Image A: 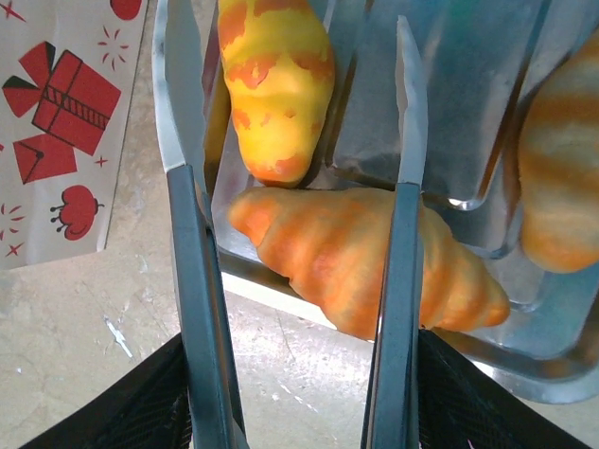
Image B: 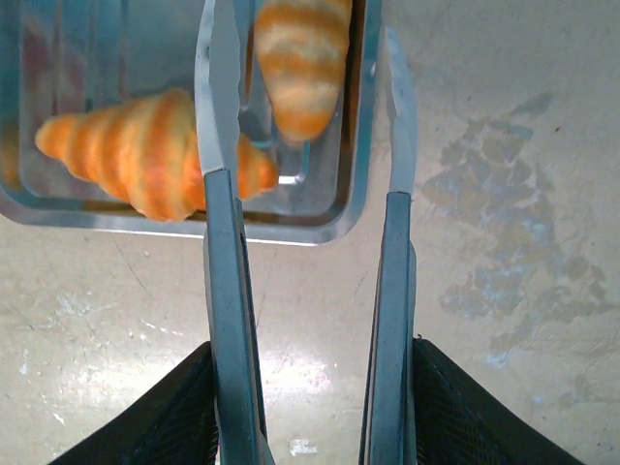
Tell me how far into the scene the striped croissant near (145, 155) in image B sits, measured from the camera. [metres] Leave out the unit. 0.215
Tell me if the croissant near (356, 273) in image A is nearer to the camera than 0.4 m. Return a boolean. true
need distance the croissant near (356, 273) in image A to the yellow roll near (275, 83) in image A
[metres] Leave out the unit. 0.100
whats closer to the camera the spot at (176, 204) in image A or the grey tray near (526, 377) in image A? spot at (176, 204) in image A
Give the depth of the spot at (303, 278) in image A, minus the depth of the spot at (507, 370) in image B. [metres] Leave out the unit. -0.114
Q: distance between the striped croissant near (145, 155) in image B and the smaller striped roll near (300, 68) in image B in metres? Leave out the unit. 0.104
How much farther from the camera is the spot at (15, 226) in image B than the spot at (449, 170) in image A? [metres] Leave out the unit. 0.063
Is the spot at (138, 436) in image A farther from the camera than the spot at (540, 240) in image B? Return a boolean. false
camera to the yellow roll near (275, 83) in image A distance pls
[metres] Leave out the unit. 0.184
